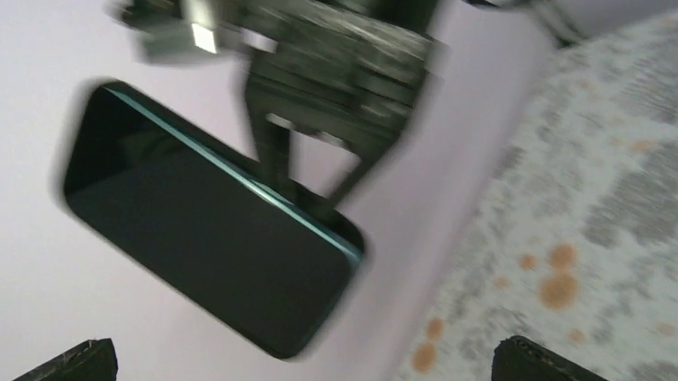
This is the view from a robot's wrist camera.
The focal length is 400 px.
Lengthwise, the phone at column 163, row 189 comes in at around 14.5 cm.
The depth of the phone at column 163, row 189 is 18.4 cm.
